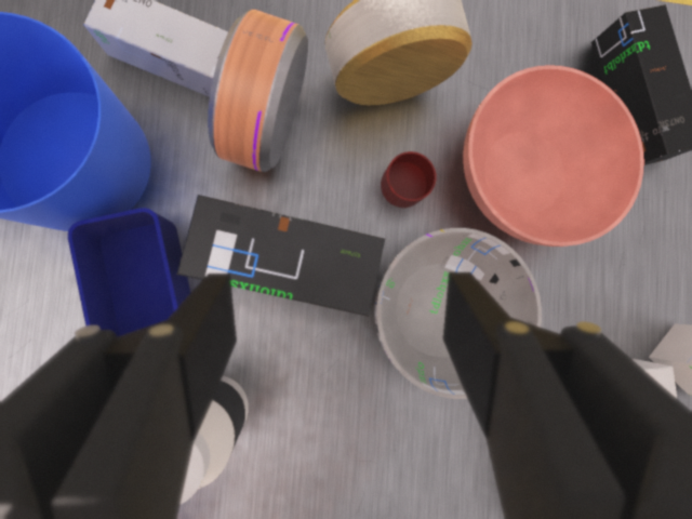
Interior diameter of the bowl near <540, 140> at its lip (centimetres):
11.1 cm
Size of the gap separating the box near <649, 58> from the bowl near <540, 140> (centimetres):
2.2 cm
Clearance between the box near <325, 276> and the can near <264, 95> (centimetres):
2.4 cm
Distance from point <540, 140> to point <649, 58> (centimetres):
8.2 cm
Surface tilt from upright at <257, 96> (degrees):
65°
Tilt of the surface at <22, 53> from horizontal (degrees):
88°
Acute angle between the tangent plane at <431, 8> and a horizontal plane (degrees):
13°
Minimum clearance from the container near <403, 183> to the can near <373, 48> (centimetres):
4.1 cm
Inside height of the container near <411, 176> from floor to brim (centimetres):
1.8 cm
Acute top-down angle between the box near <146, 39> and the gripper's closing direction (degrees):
21°
